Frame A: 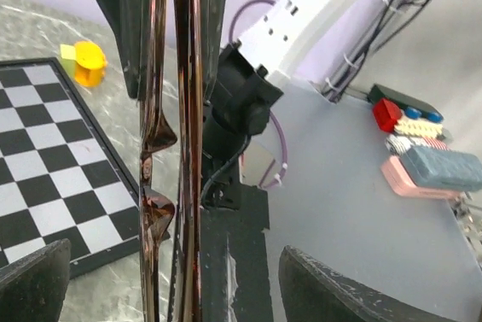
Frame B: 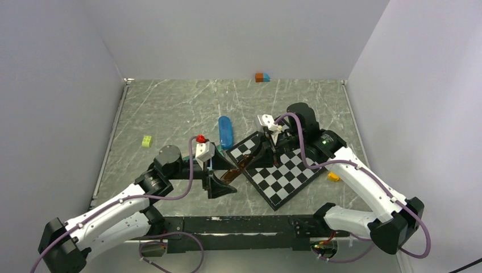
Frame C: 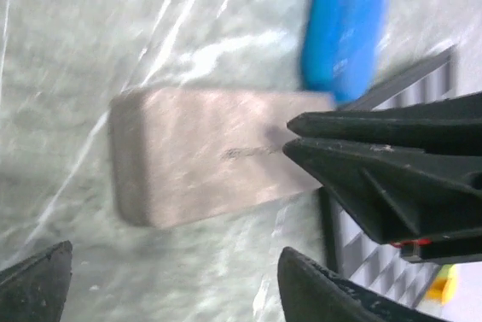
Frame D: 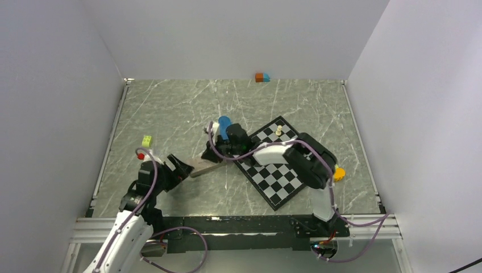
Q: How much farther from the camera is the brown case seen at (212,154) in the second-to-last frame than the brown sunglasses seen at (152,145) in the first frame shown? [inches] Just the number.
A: 2.8
